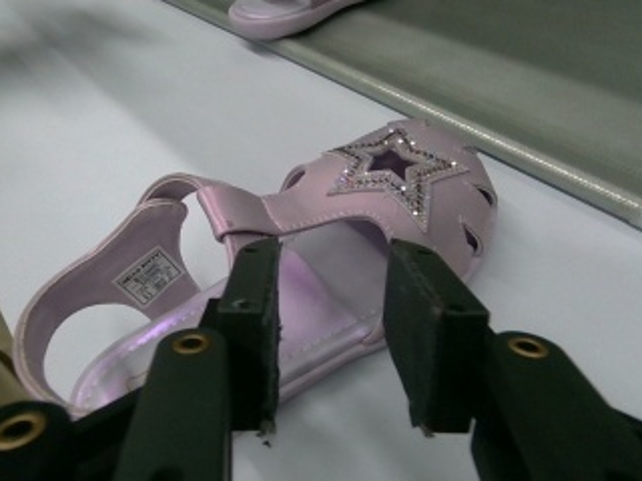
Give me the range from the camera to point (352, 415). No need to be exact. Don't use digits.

one hundred forty-six millimetres

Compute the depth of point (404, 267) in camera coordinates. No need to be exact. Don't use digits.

ninety-one millimetres

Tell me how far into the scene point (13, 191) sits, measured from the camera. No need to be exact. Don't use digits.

two hundred thirty-six millimetres

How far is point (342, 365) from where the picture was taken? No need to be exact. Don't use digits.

one hundred fifty-five millimetres

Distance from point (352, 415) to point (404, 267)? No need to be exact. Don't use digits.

seventy-seven millimetres

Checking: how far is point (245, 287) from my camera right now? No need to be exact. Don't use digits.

seventy-nine millimetres

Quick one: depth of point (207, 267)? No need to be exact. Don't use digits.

one hundred eighty-eight millimetres

